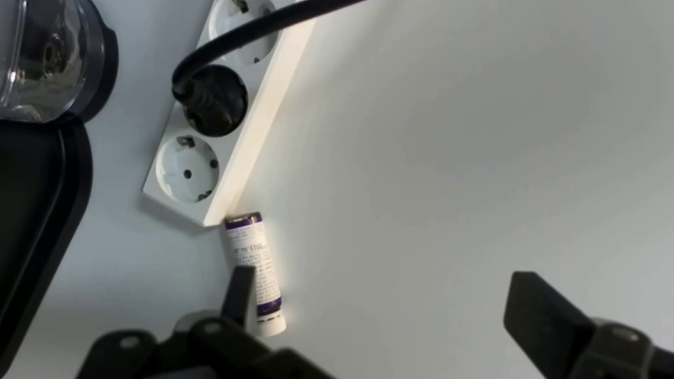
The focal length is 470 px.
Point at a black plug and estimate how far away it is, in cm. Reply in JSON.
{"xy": [212, 97], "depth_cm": 23.7}
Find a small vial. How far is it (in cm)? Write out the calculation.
Position in the image: (244, 225)
Edge pixels: (242, 215), (270, 335)
Size in the image = sqrt((270 - 242)**2 + (335 - 215)**2) = 123 px
Real size ~ 7.7 cm
Depth = focal length * real size / size in the image = 470 * 7.7 / 123 = 29.4 cm
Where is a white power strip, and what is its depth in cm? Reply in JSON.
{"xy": [201, 164], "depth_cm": 28.5}
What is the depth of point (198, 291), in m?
0.321
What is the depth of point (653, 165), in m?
0.247
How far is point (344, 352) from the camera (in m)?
0.302
